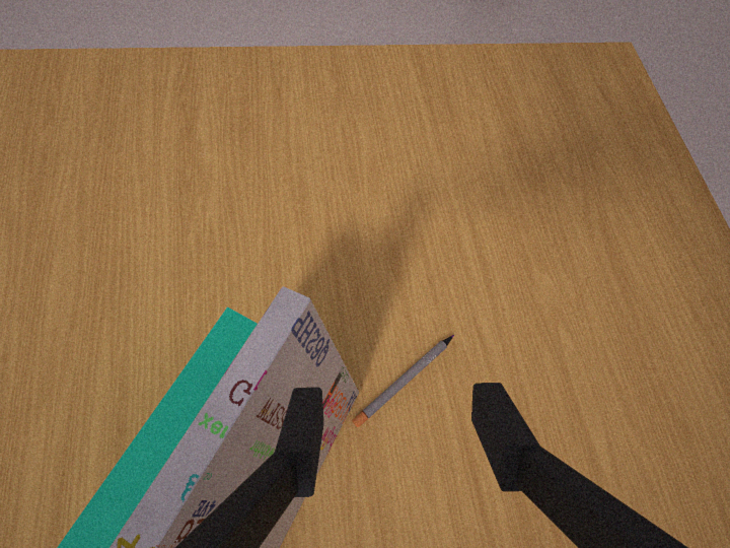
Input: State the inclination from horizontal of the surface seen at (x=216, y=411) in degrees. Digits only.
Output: 15
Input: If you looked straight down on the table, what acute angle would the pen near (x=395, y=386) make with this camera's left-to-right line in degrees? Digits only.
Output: 41
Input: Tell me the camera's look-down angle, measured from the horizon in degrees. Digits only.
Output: 67
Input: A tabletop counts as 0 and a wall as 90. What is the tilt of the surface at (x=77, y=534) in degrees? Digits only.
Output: 0
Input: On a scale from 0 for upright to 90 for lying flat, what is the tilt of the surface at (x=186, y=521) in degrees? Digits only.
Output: 15
